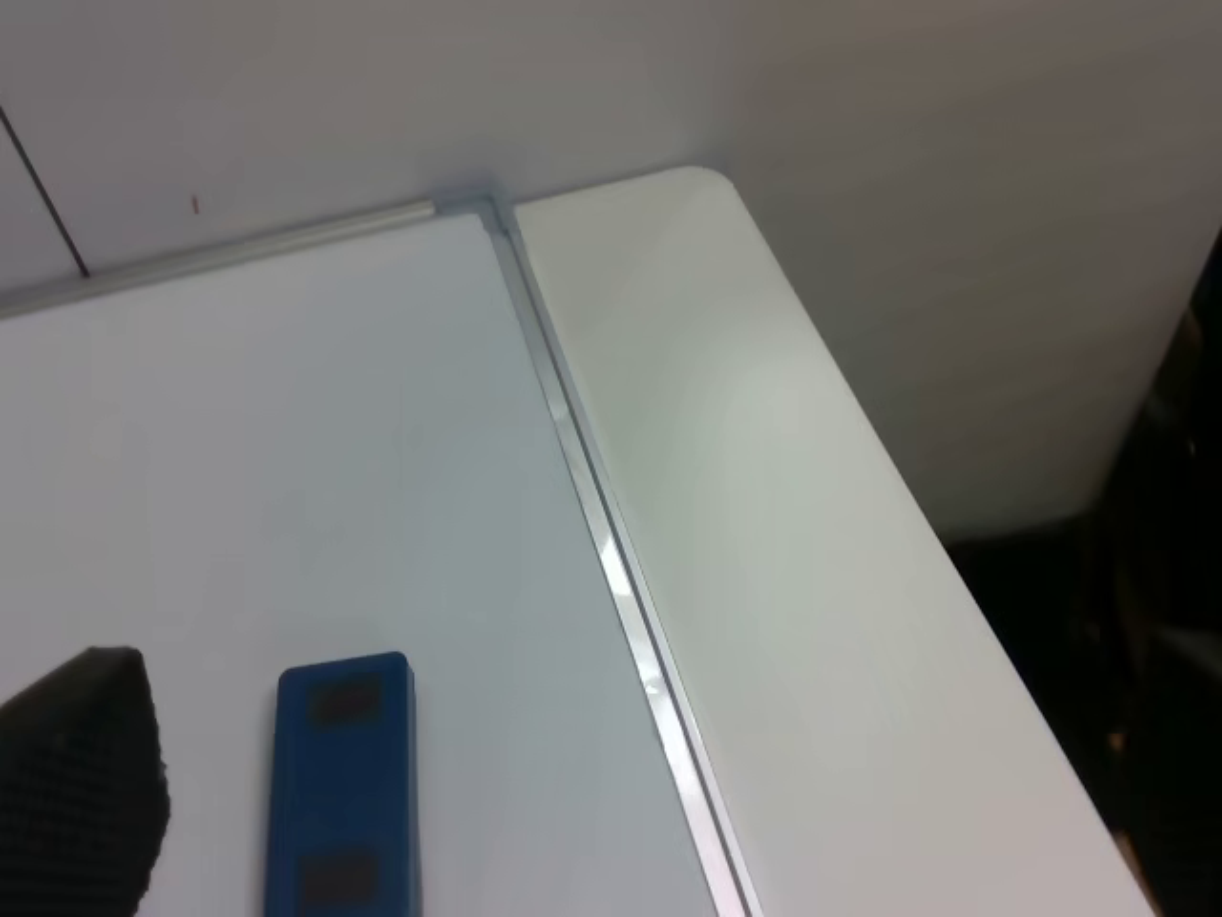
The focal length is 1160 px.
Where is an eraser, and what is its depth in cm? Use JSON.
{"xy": [346, 791], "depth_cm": 45.3}
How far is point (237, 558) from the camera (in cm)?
55.3
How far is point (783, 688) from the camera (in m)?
0.505
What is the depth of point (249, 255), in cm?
70.8
